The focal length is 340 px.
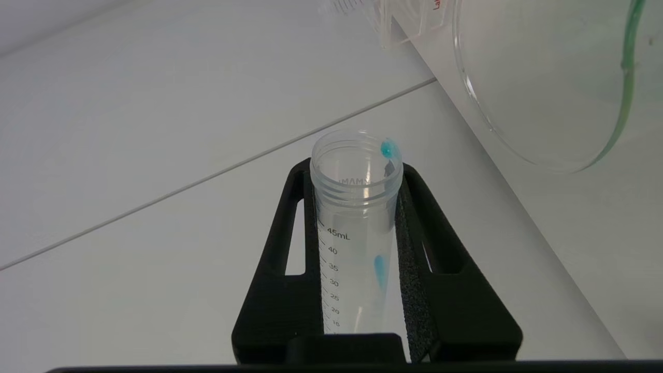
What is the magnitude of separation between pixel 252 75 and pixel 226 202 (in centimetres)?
18.0

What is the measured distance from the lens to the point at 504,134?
0.349 metres

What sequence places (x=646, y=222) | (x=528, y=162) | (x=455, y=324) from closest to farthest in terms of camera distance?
(x=455, y=324) < (x=646, y=222) < (x=528, y=162)

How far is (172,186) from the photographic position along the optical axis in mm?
413

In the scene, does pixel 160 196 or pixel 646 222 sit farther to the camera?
pixel 160 196

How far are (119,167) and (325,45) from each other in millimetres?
317

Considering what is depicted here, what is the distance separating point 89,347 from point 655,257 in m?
0.526

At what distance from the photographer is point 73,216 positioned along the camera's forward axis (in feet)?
1.359

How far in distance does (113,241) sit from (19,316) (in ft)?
0.436

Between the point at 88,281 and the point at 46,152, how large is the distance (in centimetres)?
19.7

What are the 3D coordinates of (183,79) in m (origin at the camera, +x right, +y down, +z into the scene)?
(-0.202, -0.147, 0.464)

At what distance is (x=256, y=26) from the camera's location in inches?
19.03

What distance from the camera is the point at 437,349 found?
0.211 feet

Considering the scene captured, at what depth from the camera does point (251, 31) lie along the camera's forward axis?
481mm

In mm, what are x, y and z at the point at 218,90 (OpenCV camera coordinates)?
(-149, -127, 453)

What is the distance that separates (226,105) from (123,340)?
0.301 m

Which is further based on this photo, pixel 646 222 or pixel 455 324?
pixel 646 222

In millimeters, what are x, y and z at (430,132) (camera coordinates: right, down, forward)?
(124, -62, 406)

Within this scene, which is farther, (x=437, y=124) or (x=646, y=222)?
(x=437, y=124)

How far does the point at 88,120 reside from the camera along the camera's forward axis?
0.459 metres

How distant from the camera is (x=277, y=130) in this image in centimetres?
42.6

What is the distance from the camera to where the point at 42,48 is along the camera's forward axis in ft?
1.686

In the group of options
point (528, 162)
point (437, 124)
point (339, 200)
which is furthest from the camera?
point (437, 124)
